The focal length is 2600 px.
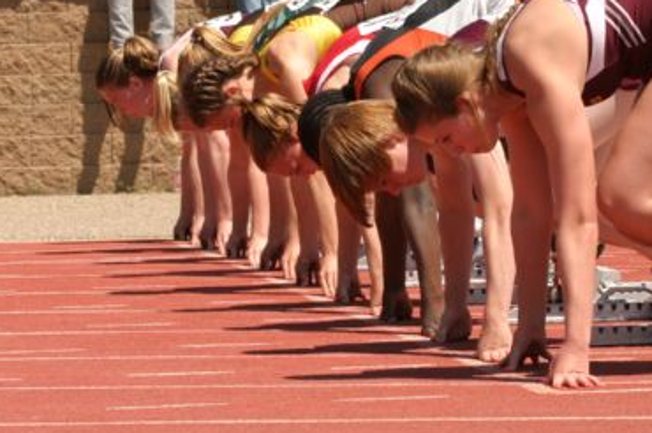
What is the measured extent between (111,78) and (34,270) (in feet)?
5.47

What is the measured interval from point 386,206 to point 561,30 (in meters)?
2.16

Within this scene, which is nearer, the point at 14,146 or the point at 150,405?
the point at 150,405

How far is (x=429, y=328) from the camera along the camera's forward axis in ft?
30.4

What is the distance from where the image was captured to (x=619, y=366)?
27.4ft

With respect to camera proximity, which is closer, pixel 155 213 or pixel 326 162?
pixel 326 162

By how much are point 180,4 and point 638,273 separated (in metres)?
6.18

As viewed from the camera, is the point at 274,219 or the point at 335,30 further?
the point at 274,219

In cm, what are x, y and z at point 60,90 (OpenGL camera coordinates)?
(-183, 87, -1786)

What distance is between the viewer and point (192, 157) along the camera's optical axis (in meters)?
14.5

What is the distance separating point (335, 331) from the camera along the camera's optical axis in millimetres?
9813

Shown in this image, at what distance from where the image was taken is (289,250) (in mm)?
12011

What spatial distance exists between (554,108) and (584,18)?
360mm

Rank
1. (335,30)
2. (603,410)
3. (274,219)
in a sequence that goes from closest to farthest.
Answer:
(603,410) < (335,30) < (274,219)

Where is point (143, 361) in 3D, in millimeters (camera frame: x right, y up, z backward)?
(-643, -513, -9185)

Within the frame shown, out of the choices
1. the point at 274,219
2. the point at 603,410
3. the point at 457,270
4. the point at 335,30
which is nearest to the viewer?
the point at 603,410

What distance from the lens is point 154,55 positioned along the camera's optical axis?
12.0 meters

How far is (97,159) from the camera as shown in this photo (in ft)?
58.8

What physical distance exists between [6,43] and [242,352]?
8.97 meters

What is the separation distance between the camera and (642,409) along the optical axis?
7.29m

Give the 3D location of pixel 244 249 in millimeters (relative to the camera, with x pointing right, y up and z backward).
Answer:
(-429, -171, -13630)

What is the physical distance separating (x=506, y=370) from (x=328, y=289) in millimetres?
2945

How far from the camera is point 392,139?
8171mm
